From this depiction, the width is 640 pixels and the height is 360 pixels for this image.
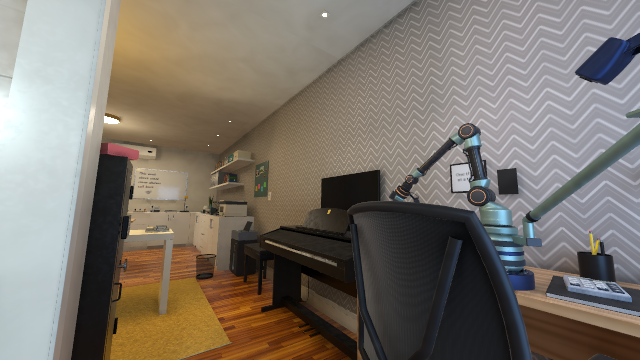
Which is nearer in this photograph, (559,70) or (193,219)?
(559,70)

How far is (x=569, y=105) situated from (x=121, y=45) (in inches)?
129.95

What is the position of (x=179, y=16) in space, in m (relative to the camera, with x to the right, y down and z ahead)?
(-1.115, -1.297, 1.791)

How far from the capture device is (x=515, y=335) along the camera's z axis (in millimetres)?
367

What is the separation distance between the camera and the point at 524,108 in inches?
42.61

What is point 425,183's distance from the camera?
1450 mm

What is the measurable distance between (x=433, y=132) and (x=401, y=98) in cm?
38.7

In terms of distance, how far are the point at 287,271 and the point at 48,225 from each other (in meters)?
1.832

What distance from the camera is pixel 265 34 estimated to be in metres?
1.962

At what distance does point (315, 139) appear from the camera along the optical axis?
253.2 centimetres

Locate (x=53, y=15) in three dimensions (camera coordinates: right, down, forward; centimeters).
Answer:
(-99.1, -61.2, 84.0)

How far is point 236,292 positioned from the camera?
8.594ft

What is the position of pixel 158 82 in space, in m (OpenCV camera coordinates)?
(-1.977, -1.193, 2.763)

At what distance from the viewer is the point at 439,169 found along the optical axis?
138.5cm

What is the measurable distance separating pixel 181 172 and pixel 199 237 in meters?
2.115

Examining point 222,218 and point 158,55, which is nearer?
point 158,55

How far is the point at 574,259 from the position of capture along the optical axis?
91.4 centimetres

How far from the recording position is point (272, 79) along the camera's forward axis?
265.4cm

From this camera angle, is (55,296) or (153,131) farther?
(153,131)

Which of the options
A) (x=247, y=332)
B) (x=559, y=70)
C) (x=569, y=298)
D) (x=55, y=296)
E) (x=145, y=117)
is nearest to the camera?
(x=569, y=298)

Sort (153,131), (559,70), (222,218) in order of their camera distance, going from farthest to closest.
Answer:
(153,131) → (222,218) → (559,70)

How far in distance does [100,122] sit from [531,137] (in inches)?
81.50

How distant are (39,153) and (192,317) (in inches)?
70.82
